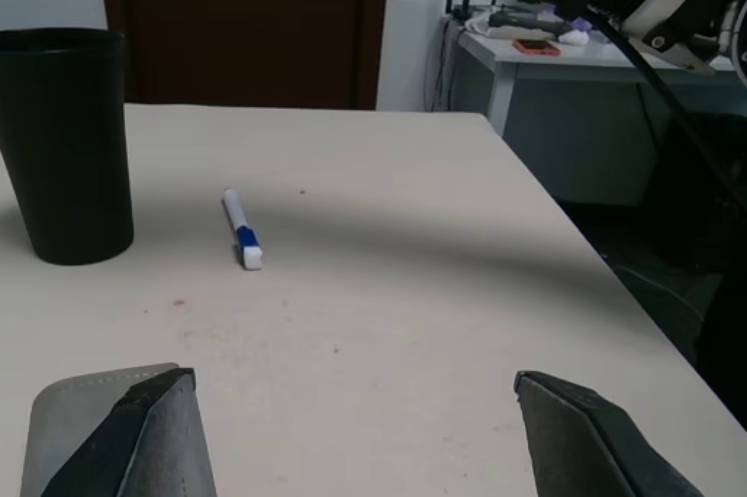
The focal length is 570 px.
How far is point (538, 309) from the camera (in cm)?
29.7
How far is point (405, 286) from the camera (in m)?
0.316
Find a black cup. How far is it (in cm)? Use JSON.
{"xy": [50, 83], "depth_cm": 26.6}
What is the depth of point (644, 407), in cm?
23.5
